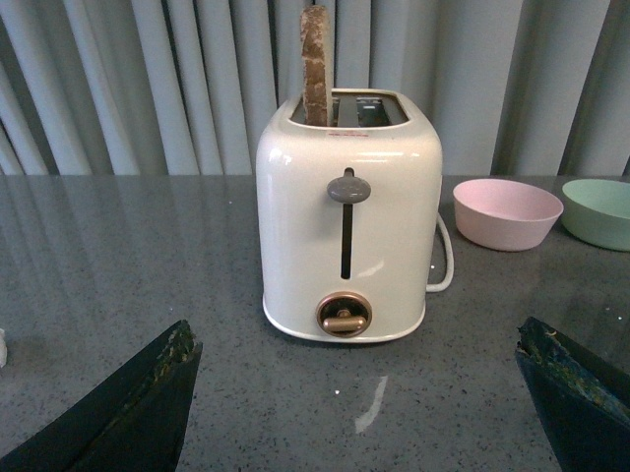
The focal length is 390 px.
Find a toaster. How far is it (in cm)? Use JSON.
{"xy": [348, 189], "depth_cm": 20.6}
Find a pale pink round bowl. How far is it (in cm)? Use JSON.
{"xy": [497, 206], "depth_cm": 49.3}
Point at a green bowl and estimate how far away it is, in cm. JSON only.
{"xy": [596, 215], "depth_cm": 41.7}
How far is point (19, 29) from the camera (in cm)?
52.9
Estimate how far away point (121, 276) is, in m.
0.390
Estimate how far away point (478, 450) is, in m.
0.229
